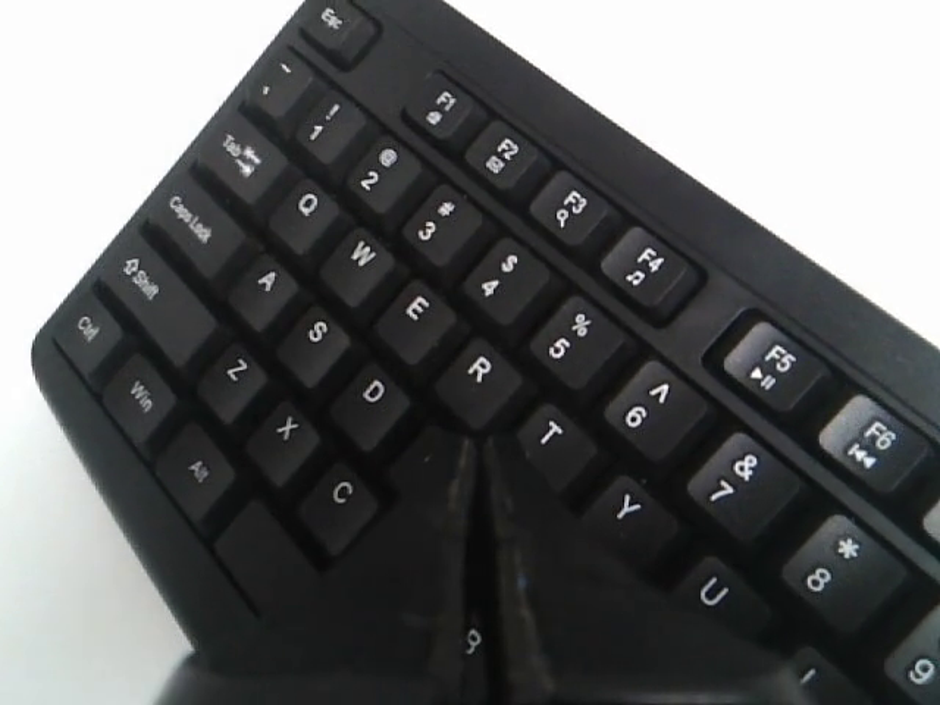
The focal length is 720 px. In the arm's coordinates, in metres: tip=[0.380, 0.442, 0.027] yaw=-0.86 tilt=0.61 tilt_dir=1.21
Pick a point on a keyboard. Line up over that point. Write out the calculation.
Keyboard: at (406, 243)
Where the gripper would land: (506, 516)
Error right in the image ≈ -0.023 m
Error up in the image ≈ 0.056 m
Image right, in the arm's axes = (cos(yaw), sin(yaw)) = (cos(-0.86), sin(-0.86)) = (0.652, -0.758)
Image up, in the arm's axes = (-sin(yaw), cos(yaw)) = (0.758, 0.652)
Move = error right × image right + error up × image up = -0.023 × (0.652, -0.758) + 0.056 × (0.758, 0.652) = (0.027, 0.054) m
Target = tip + move = (0.380, 0.442) + (0.027, 0.054) = (0.407, 0.496) m
Length of the move = √(0.027² + 0.054²) = 0.060 m
Lined up before moving (within 0.02 m)? 0.060 ≥ 0.02, so no
